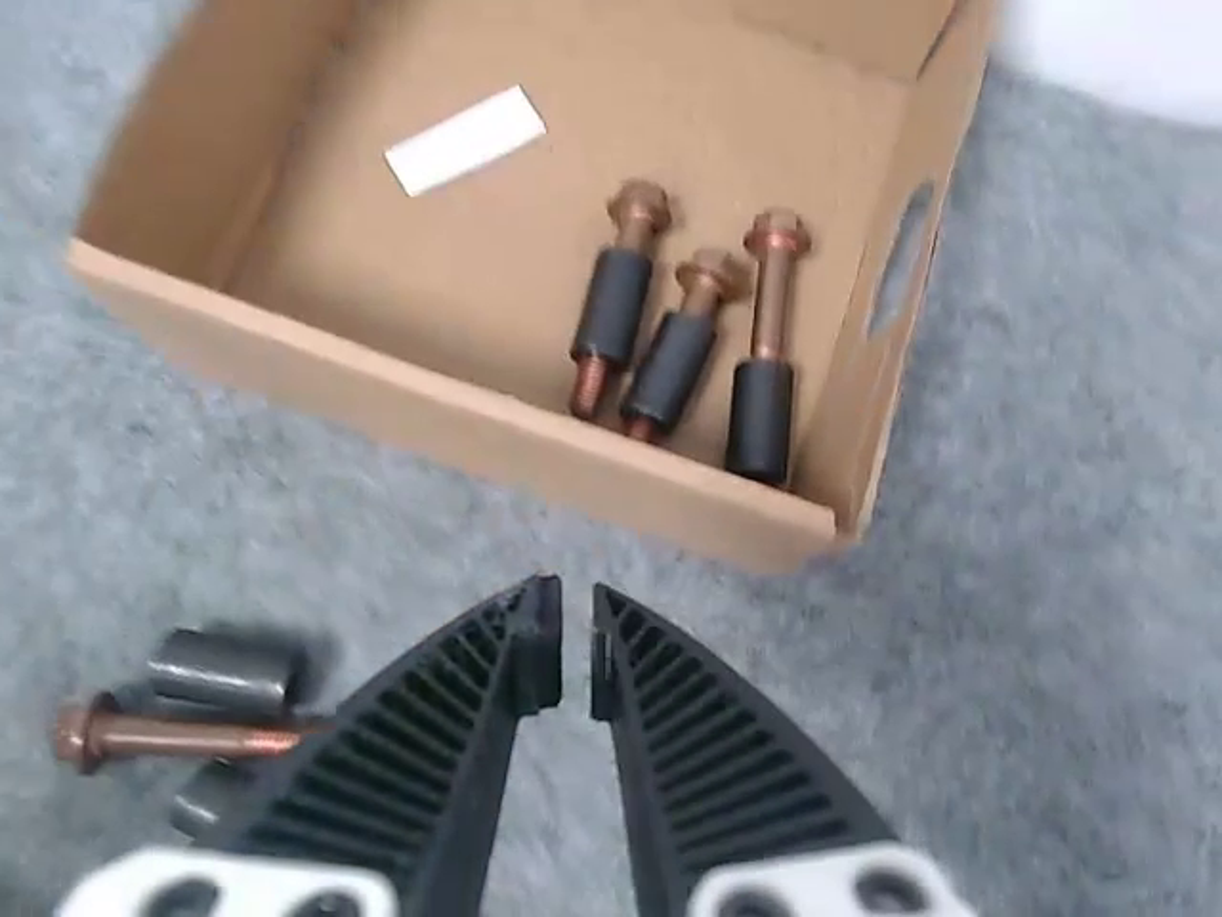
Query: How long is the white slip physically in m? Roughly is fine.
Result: 0.05 metres
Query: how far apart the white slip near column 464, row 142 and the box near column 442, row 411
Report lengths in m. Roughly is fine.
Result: 0.12 metres
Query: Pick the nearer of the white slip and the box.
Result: the box
